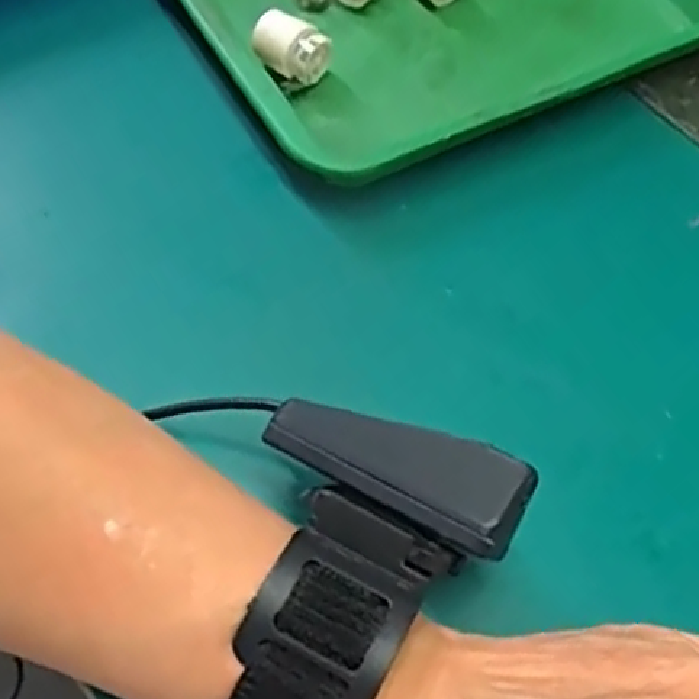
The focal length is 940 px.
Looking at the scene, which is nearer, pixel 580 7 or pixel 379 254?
pixel 379 254

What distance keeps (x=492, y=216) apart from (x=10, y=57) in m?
0.20

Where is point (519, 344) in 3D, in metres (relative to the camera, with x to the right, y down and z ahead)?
(0.060, -0.002, 0.330)

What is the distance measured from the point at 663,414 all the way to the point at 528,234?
0.272ft

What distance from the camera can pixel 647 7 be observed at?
1.308 feet

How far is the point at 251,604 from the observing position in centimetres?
21.3

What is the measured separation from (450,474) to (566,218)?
0.15 metres

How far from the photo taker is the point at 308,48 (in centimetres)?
36.1

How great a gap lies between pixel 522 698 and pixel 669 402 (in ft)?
0.51

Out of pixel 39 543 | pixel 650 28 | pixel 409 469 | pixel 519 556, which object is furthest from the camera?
pixel 650 28

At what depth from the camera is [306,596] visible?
211mm

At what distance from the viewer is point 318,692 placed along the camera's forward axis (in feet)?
0.68

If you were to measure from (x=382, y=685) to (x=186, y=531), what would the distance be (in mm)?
58

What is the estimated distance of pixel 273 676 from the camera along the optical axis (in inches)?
8.18

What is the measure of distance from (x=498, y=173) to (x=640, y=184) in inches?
2.24

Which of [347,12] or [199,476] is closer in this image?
[199,476]

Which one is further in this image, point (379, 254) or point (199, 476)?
point (379, 254)

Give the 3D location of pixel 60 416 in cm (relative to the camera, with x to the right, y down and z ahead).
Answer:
(-7.2, 1.7, 23.3)

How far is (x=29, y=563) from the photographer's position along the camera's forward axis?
0.715 feet

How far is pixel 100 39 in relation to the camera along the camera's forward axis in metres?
0.38

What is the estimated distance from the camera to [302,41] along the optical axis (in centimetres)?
35.9

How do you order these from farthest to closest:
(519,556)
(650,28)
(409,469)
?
(650,28) → (519,556) → (409,469)

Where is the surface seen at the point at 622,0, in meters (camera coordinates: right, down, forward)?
(0.116, -0.147, 0.403)
